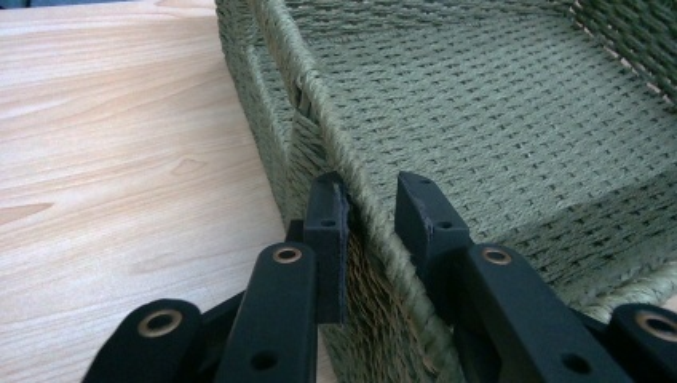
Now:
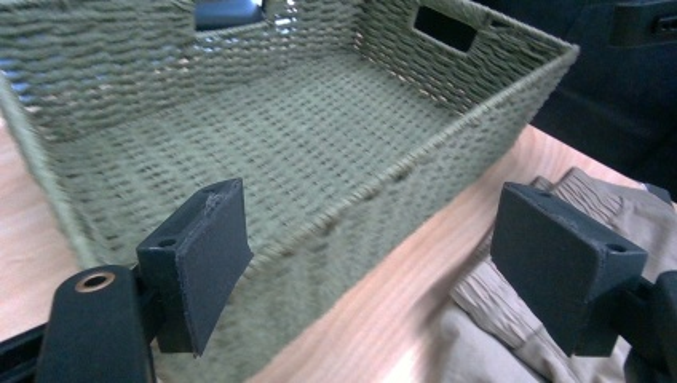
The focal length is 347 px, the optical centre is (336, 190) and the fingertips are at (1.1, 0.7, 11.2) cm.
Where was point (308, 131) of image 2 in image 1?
[503, 102]
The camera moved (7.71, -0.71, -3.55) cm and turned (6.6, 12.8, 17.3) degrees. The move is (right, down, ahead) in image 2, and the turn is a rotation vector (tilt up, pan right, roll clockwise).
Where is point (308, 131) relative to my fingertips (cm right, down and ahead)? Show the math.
Match in image 1: (503, 102)
Lens distortion: small
Without the rotation = (503, 102) rotated by (-6.6, -12.8, -17.3) degrees = (389, 117)
Disparity in x = 389 - 308 = 81 px
Pixels from centre = 389 - 336 = 53 px
Depth = (focal length × move right - pixels from centre × move ahead) / disparity = (347 × 7.71 - 53 × (-3.55)) / 81 = (2675.37 - (-188.15)) / 81 = 2863.52 / 81 = 35.4 cm
Right of the camera = (x - centre x) × depth / focal length = (308 - 336) × 35.4 / 347 = -2.9 cm
Down from the camera = (y - centre y) × depth / focal length = (131 - 190) × 35.4 / 347 = -6.0 cm
From the fingertips = (right, down, depth) - fingertips = (-2.9, -6.0, 35.4) - (1.1, 0.7, 11.2) = (-4.0, -6.7, 24.2) cm
Between the fingers? no
